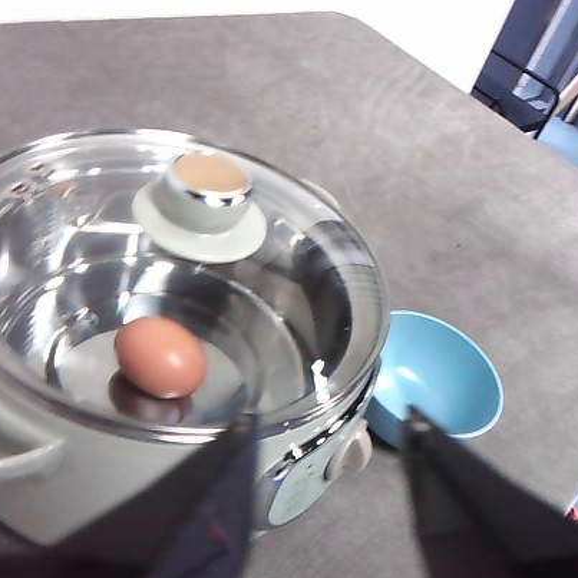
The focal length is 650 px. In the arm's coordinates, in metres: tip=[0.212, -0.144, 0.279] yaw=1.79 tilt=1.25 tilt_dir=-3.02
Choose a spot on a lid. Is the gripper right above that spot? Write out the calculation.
Lid: at (83, 234)
Going straight down, the gripper lands: below the picture
Offset right in the picture: about -0.113 m
Offset up in the picture: about 0.251 m
Picture right, in the arm's axes = (cos(yaw), sin(yaw)) = (cos(1.79), sin(1.79)) = (-0.217, 0.976)
Picture up, in the arm's axes = (-sin(yaw), cos(yaw)) = (-0.976, -0.217)
Move = offset right * picture right + offset up * picture up = -0.113 * (-0.217, 0.976) + 0.251 * (-0.976, -0.217) = (-0.220, -0.165) m
Goal = tip + move = (0.212, -0.144) + (-0.220, -0.165) = (-0.008, -0.309) m
Distance to move = sqrt((-0.220)^2 + (-0.165)^2) = 0.275 m
Lined up (within 0.02 m)? 0.275 >= 0.02, so no
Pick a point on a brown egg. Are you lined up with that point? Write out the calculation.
Brown egg: at (159, 356)
Going straight down, the gripper lands: below the picture
Offset right in the picture: about -0.050 m
Offset up in the picture: about 0.180 m
Picture right, in the arm's axes = (cos(yaw), sin(yaw)) = (cos(1.79), sin(1.79)) = (-0.217, 0.976)
Picture up, in the arm's axes = (-sin(yaw), cos(yaw)) = (-0.976, -0.217)
Move = offset right * picture right + offset up * picture up = -0.050 * (-0.217, 0.976) + 0.180 * (-0.976, -0.217) = (-0.165, -0.088) m
Goal = tip + move = (0.212, -0.144) + (-0.165, -0.088) = (0.047, -0.232) m
Distance to move = sqrt((-0.165)^2 + (-0.088)^2) = 0.187 m
Lined up (within 0.02 m)? 0.187 >= 0.02, so no
